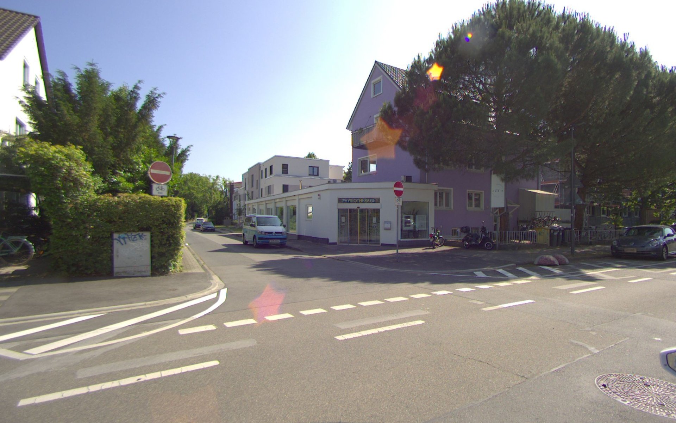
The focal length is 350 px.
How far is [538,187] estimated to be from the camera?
1165 inches

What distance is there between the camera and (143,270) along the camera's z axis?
874 centimetres

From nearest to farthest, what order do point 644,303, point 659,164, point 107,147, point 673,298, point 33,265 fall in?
point 644,303 → point 673,298 → point 33,265 → point 107,147 → point 659,164

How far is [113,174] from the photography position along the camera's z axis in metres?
11.0

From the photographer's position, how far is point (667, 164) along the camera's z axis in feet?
63.4

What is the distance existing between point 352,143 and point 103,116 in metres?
17.2

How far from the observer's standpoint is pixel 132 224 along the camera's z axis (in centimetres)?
865

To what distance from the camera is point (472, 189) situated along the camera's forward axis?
25355 millimetres

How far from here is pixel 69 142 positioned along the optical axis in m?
8.98

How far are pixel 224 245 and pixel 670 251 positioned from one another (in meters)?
22.7

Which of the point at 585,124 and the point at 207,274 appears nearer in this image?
the point at 207,274

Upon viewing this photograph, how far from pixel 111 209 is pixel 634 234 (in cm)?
1977

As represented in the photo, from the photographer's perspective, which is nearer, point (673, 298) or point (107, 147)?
point (673, 298)

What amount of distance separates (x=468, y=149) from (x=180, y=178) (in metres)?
12.4

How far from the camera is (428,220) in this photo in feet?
69.1

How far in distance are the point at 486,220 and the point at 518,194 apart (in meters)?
4.35

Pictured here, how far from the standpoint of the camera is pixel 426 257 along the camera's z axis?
43.7 feet

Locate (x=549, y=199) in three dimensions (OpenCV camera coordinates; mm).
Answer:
(16882, -1117, 28002)

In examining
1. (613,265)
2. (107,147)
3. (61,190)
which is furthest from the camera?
(613,265)

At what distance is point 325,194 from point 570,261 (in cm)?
1317

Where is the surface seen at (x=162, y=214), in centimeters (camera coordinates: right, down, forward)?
(-475, 2, 924)

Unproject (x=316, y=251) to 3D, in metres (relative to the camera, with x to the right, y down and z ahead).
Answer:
(-1.17, 1.76, 16.96)

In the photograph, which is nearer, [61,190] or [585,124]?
[61,190]
